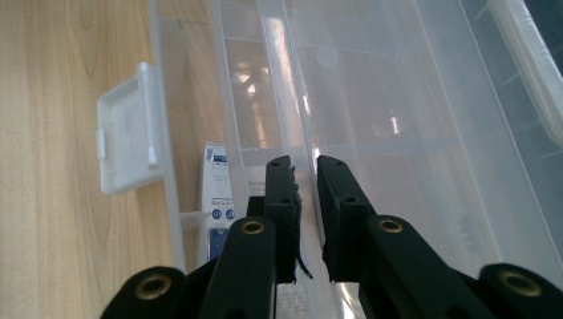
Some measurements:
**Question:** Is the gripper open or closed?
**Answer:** The gripper is nearly closed, with only a narrow gap between its fingers.

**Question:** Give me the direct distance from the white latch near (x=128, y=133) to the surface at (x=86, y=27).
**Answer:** 150mm

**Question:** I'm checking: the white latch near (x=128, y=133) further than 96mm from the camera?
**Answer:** Yes

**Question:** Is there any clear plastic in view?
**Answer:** Yes, there is.

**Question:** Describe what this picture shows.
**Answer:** A black two-fingered gripper is held over a clear plastic container with a white latch on a light wood-grain surface, and a small white box with blue markings is visible beneath it.

